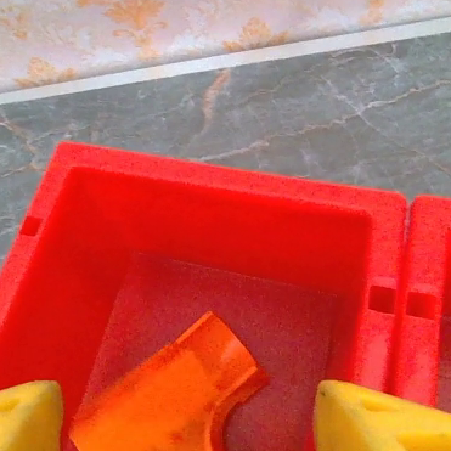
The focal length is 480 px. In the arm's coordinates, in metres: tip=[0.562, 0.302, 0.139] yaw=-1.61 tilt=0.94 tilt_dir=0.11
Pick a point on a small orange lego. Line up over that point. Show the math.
Small orange lego: pixel (151, 430)
Spot straight below the gripper: (243, 436)
Error right in the image ≈ -0.026 m
Error up in the image ≈ 0.000 m
Image right, in the arm's axes = (cos(yaw), sin(yaw)) = (cos(-1.61), sin(-1.61)) = (-0.039, -0.999)
Image up, in the arm's axes = (-sin(yaw), cos(yaw)) = (0.999, -0.039)
Move = error right × image right + error up × image up = -0.026 × (-0.039, -0.999) + 0.000 × (0.999, -0.039) = (0.001, 0.026) m
New position = tip + move = (0.562, 0.302) + (0.001, 0.026) = (0.563, 0.328) m
Distance to move = √(0.001² + 0.026²) = 0.026 m
Lined up to begin with (within 0.02 m)? 0.026 ≥ 0.02, so no
